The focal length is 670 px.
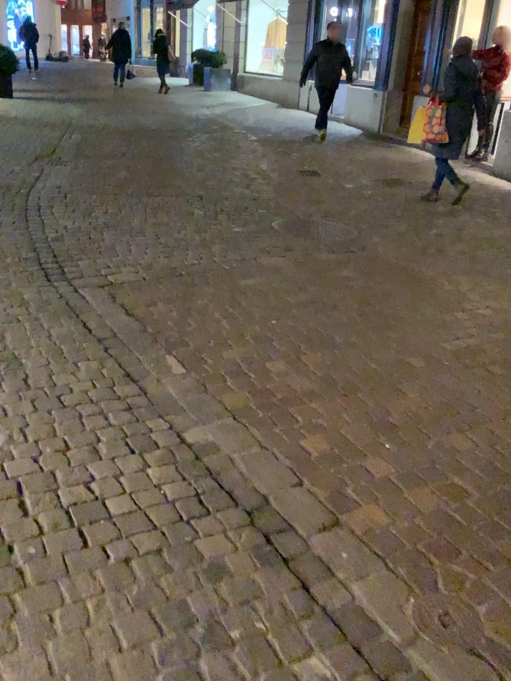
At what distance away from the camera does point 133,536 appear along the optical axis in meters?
1.92

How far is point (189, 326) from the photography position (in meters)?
3.40

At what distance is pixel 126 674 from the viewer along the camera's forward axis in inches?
58.7

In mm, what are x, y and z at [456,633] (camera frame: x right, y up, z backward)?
(515, -752, -1697)

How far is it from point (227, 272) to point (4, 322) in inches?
57.5

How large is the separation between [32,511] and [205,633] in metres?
0.68

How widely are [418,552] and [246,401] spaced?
993 mm

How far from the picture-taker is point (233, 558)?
1882 millimetres

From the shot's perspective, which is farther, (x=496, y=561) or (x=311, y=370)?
(x=311, y=370)

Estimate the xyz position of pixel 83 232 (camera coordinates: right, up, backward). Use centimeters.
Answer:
(-124, 78, -481)

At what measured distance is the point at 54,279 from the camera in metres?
3.90

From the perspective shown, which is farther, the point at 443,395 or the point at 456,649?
the point at 443,395

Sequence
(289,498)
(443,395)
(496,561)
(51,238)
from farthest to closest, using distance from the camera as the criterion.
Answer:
(51,238), (443,395), (289,498), (496,561)

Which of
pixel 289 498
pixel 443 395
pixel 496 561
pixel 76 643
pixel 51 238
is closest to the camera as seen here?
pixel 76 643

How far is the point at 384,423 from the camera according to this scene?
8.63 ft

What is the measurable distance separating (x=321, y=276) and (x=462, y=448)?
2.00 m

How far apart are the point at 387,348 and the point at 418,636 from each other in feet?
5.91

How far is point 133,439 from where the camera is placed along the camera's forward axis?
240cm

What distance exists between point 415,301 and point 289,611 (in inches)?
103

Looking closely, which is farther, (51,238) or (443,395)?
(51,238)

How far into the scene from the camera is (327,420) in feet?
8.61

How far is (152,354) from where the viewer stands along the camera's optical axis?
307 centimetres

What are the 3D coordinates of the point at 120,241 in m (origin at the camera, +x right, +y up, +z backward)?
(-0.94, 0.69, -4.67)
